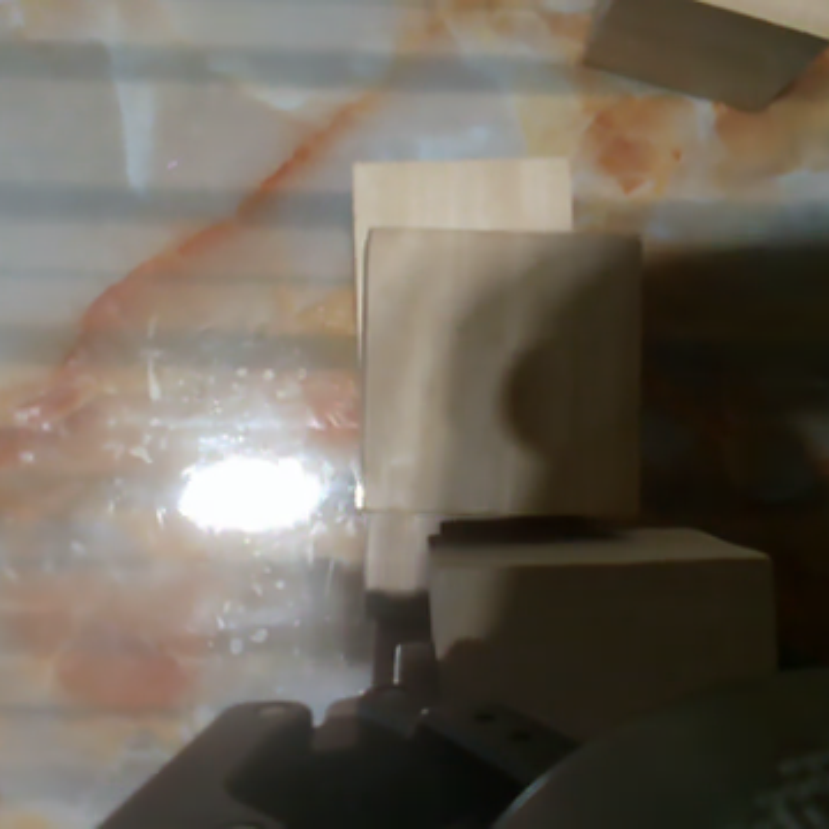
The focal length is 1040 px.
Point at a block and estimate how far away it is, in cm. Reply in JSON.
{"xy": [503, 337], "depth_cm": 21.8}
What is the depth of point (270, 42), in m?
0.33
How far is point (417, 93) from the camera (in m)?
0.34
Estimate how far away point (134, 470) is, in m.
0.33
